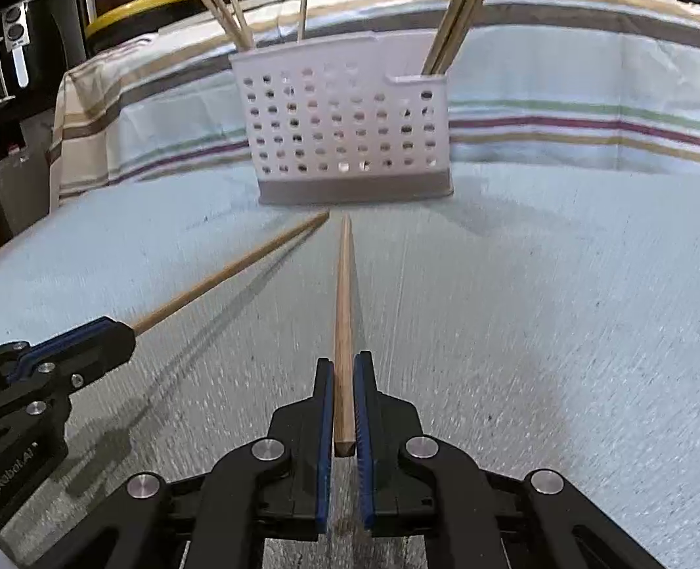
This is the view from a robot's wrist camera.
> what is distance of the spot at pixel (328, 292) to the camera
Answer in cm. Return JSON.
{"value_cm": 24.1}
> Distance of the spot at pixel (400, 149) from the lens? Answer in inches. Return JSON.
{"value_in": 12.9}
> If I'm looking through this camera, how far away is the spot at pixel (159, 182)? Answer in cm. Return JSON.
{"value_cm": 52.1}
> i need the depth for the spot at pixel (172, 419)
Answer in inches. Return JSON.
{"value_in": 6.7}
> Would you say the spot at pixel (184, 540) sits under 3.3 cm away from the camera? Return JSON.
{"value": false}
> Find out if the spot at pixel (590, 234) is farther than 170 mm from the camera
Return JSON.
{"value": true}
